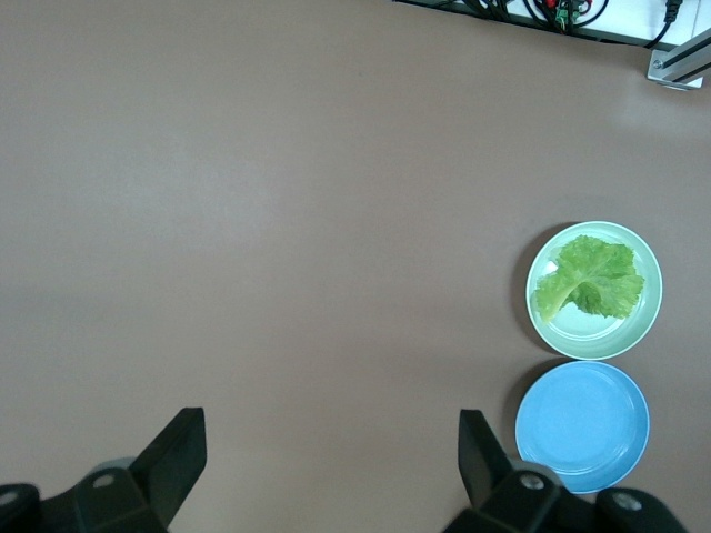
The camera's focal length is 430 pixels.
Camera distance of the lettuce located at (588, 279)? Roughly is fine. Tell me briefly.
Maybe 61 cm.
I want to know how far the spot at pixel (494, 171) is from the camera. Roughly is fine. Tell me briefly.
About 62 cm.
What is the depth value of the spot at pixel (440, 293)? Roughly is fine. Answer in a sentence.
It's roughly 62 cm from the lens.
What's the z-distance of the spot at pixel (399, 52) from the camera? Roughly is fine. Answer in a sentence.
Its depth is about 60 cm.
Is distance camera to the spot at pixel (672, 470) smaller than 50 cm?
Nope.
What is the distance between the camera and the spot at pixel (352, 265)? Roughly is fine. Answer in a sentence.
It's roughly 62 cm from the lens.
